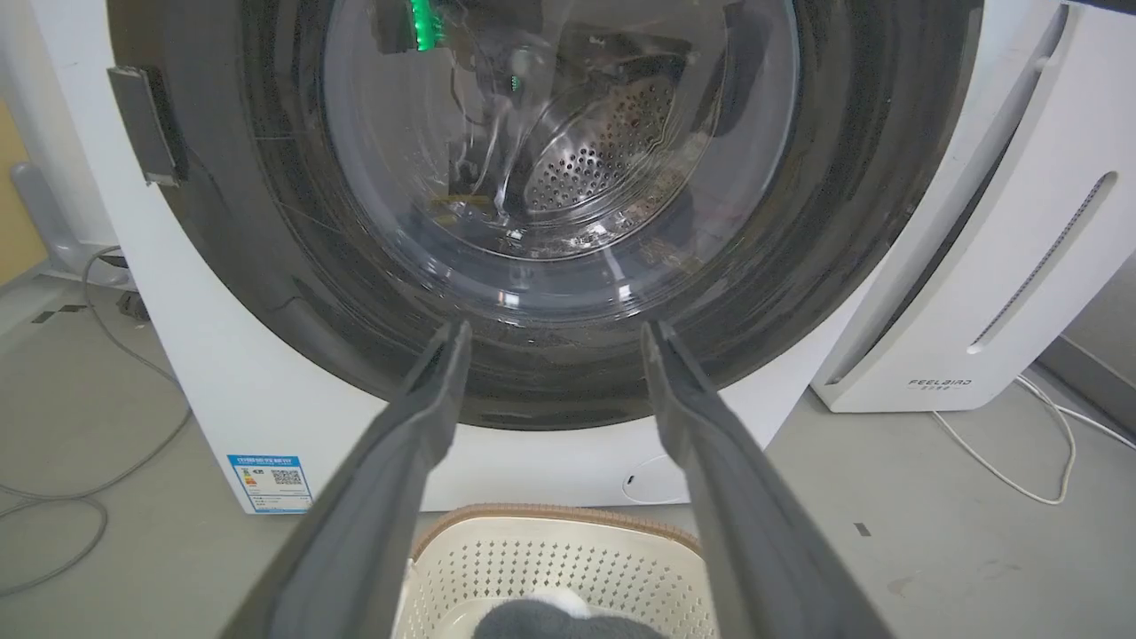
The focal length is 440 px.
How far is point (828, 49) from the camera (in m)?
0.260
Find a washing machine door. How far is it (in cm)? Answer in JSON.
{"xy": [266, 249], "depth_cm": 27.9}
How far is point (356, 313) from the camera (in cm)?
31.7
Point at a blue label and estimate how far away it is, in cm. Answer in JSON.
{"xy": [269, 485], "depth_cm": 45.6}
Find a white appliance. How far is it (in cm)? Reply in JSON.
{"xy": [1020, 267], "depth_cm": 60.4}
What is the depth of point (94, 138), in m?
0.249
